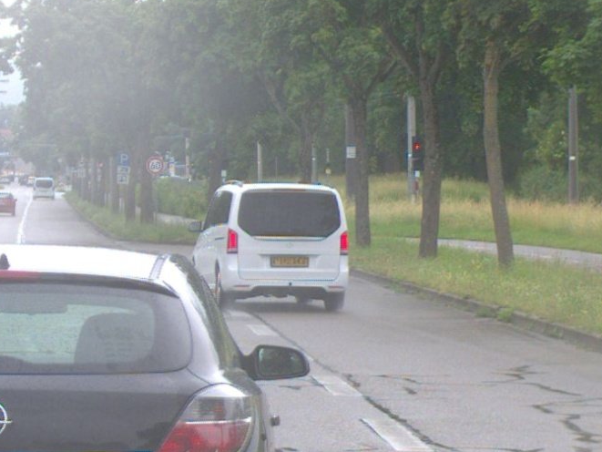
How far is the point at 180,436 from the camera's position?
8.39 m

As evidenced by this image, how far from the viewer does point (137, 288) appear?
8.48 metres

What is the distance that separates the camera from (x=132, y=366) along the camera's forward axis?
8381 millimetres

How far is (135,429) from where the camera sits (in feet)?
27.5

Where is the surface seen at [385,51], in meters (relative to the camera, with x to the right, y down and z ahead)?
(1.97, -4.06, 73.22)

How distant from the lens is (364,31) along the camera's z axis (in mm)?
74588

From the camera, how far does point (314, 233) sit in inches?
1776

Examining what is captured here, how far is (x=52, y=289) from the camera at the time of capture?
8769 mm

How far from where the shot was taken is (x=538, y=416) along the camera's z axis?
23.3 metres

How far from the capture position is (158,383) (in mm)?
8404
